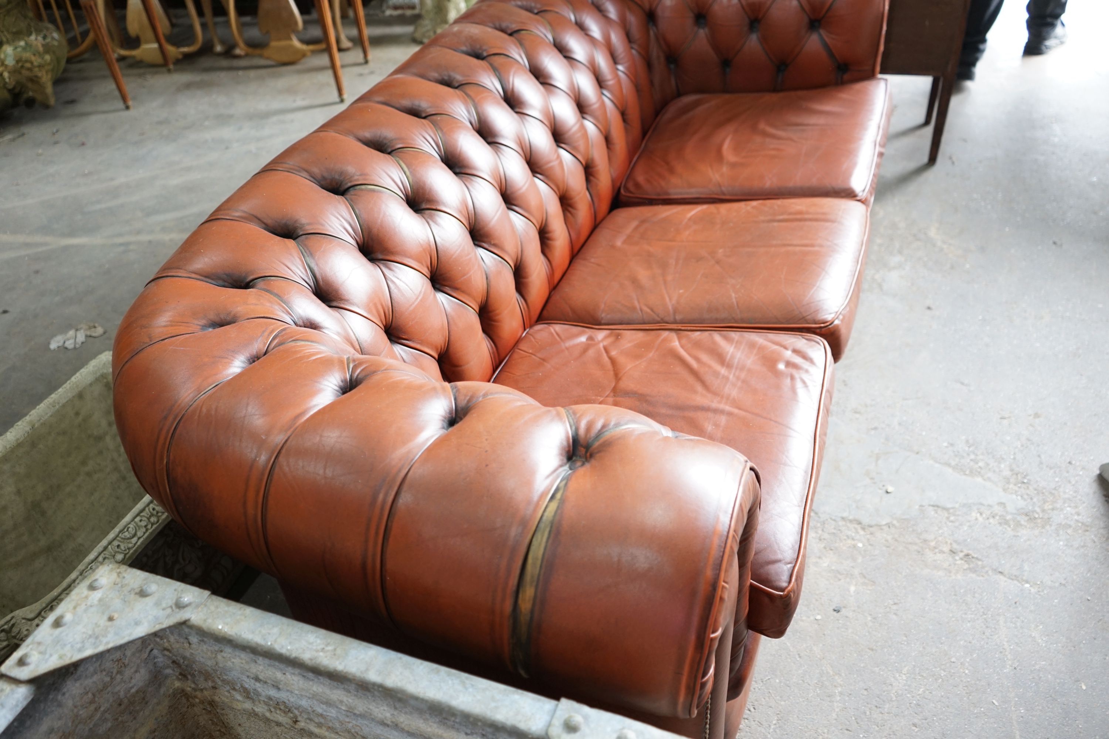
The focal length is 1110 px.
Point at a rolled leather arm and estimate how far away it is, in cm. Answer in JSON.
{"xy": [446, 502], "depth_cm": 119.8}
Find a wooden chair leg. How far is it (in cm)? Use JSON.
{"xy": [942, 114], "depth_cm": 304.3}
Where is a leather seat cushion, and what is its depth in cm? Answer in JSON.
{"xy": [713, 407], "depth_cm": 174.1}
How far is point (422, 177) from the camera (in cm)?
178.6
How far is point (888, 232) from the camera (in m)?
2.90
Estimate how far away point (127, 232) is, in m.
3.24
